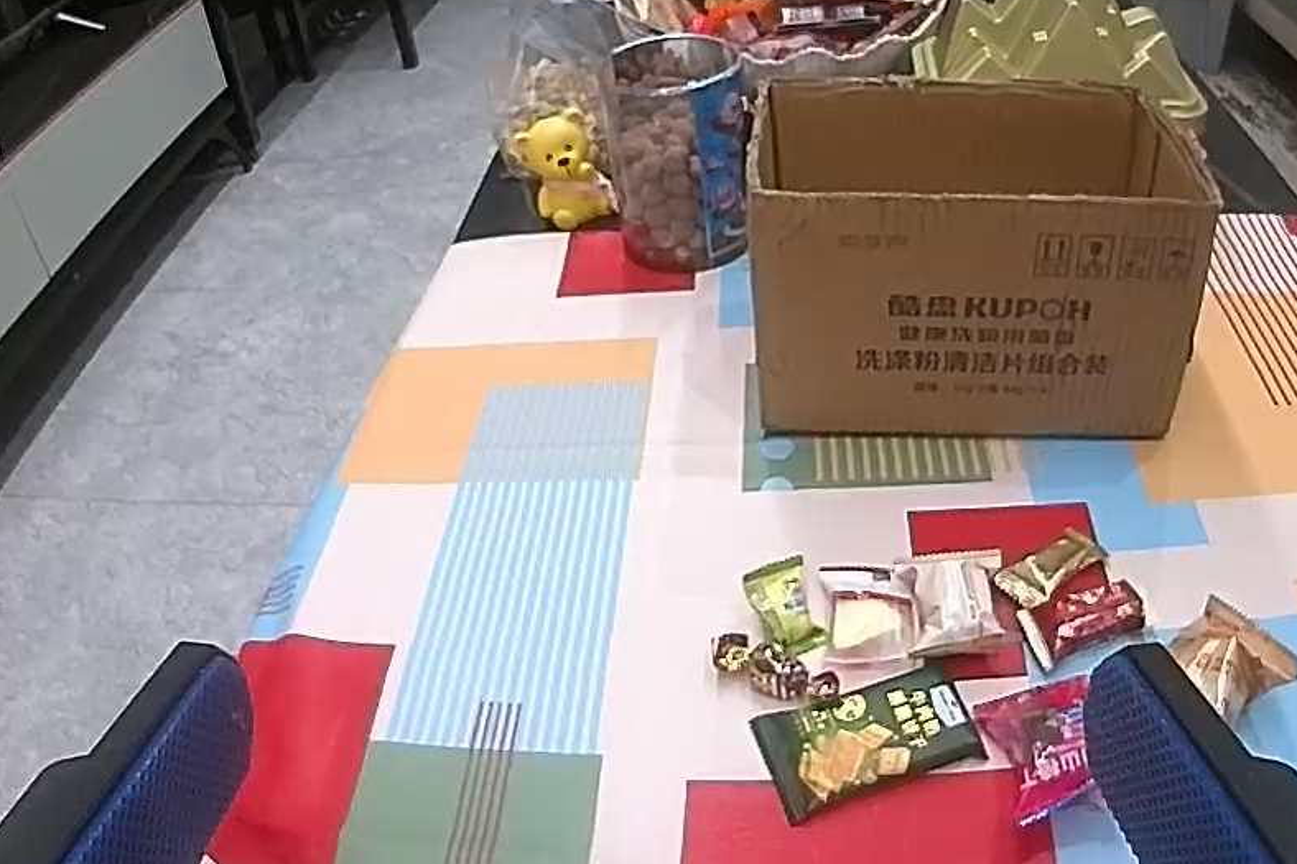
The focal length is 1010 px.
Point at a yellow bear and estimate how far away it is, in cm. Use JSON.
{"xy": [575, 191], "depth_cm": 74.1}
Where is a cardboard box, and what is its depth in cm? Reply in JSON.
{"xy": [968, 259], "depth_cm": 46.0}
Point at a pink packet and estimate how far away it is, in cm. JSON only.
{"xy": [1031, 726], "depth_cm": 37.1}
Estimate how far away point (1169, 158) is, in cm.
49.8
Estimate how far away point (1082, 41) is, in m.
0.611
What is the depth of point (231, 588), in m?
1.044
